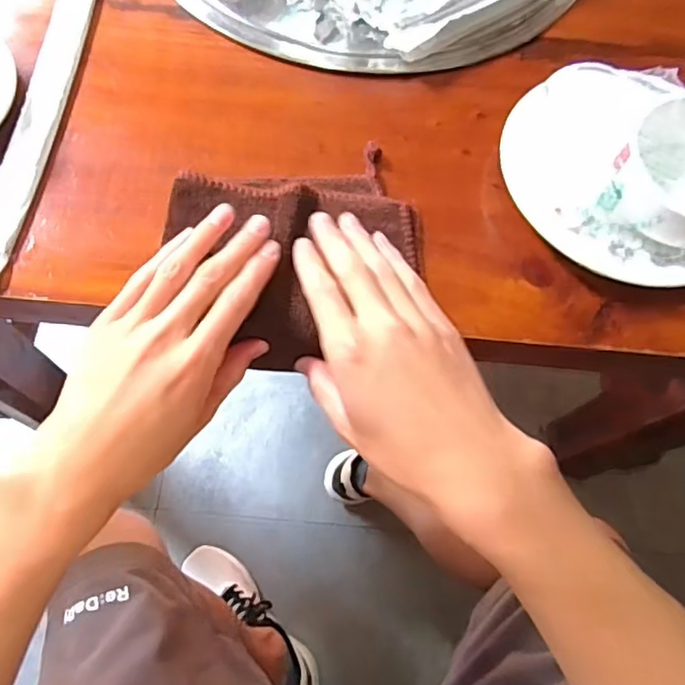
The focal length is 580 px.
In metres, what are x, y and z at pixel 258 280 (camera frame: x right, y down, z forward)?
(-0.047, -0.035, 0.318)

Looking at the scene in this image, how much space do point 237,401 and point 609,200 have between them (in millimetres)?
806

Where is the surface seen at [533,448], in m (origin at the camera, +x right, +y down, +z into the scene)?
(0.089, 0.049, 0.280)

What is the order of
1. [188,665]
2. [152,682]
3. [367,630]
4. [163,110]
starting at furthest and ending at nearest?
1. [367,630]
2. [188,665]
3. [152,682]
4. [163,110]

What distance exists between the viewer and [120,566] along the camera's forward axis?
51.1 centimetres

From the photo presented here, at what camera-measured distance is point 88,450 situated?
276mm

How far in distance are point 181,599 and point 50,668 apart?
4.61 inches

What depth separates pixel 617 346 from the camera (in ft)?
1.172

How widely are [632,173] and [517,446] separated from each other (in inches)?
7.14

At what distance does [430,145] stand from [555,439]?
731 mm

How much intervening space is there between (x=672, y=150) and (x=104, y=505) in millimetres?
364

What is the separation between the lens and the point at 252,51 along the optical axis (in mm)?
412

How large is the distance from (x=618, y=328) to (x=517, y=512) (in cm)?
15.1

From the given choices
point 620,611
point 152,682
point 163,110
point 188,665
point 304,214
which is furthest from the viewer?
point 188,665

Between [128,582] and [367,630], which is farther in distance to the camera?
[367,630]

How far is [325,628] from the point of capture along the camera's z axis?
0.952 metres

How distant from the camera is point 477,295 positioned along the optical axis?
1.186 feet

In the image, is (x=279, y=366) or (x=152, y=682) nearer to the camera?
(x=279, y=366)

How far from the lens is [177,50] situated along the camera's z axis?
1.334 ft

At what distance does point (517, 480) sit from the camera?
27.2 cm

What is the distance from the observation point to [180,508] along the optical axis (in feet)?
3.208

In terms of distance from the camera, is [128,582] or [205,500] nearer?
[128,582]

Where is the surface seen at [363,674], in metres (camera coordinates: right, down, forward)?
(0.030, 0.510, 0.922)
